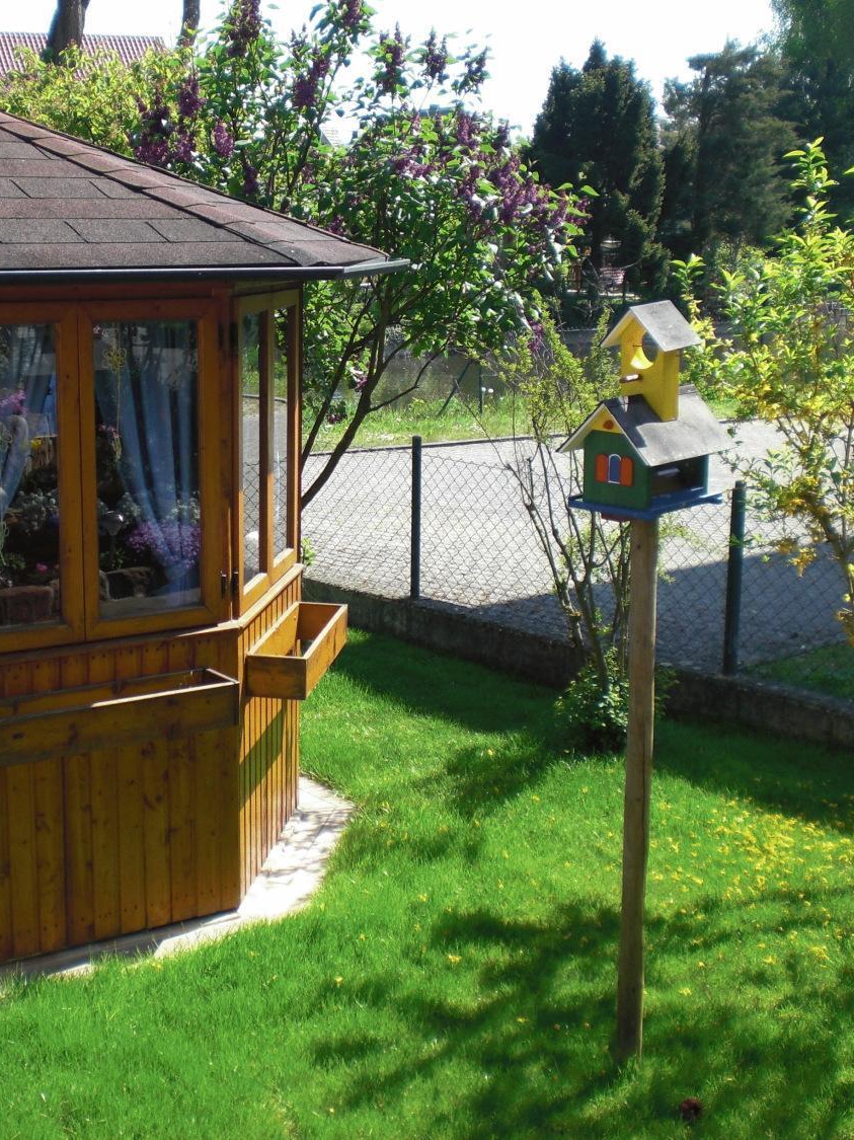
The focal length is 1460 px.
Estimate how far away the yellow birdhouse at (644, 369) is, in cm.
434.4
